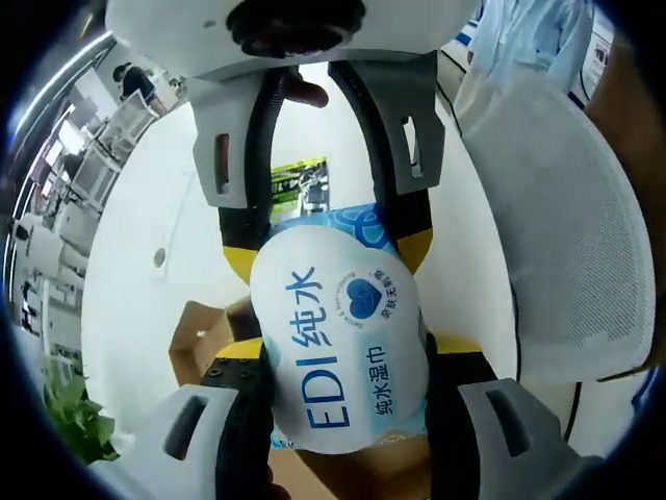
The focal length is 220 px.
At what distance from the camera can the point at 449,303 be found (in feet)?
0.801

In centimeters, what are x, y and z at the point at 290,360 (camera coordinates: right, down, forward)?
(-2.2, 5.0, 8.1)

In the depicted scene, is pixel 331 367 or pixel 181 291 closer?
pixel 331 367

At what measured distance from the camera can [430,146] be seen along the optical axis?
0.253 feet

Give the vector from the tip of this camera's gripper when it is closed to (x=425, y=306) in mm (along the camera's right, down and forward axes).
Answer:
(103, 29, 123)

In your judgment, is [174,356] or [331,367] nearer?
[331,367]

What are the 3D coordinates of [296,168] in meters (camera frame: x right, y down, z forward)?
(-0.079, -0.123, 0.353)

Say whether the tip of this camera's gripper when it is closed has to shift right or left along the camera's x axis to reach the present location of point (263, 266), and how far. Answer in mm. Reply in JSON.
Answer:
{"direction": "left", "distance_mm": 35}

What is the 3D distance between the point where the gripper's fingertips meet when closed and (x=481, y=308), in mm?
215

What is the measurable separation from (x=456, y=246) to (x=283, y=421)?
0.279 metres

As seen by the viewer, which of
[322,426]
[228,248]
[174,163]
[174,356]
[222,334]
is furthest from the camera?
[174,163]

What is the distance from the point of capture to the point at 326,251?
9.8 centimetres

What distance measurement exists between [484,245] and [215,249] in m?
0.406

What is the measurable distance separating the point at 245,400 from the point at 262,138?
0.097 metres

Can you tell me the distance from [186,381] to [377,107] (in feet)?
1.153

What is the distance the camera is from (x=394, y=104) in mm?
67

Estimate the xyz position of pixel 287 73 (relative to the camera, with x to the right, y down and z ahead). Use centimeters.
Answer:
(-2.2, -6.7, 6.7)

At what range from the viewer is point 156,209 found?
0.377 metres

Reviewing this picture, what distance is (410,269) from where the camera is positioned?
0.371 feet

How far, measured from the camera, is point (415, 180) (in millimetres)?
86

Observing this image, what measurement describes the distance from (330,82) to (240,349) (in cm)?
60.6

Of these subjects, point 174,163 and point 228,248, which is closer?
point 228,248

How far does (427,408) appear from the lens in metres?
0.069

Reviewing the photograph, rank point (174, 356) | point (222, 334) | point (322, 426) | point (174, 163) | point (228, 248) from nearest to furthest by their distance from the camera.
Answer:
point (322, 426) → point (228, 248) → point (222, 334) → point (174, 356) → point (174, 163)

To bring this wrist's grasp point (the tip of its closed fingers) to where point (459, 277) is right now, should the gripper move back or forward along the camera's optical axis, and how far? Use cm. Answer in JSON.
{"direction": "forward", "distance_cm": 13.0}

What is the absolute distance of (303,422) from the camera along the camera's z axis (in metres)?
0.070

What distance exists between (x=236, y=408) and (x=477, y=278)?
293 mm
